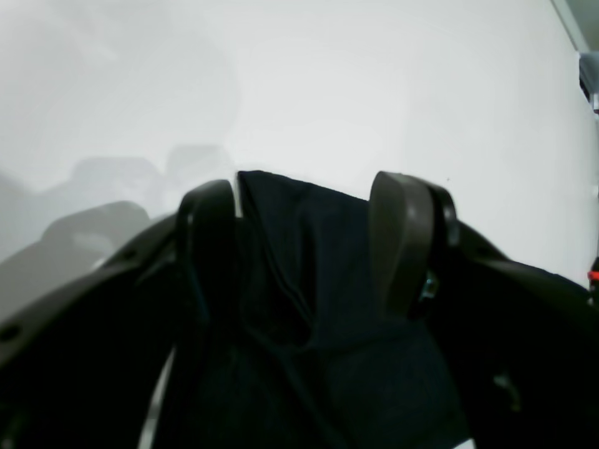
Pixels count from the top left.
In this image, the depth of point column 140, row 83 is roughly 17.0 centimeters.
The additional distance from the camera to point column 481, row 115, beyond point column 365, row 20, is 10.1 centimeters.
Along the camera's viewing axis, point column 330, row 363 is 22.2 centimeters out.
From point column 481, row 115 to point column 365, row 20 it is 18.6 centimeters.
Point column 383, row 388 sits 25.2 centimeters from the camera.
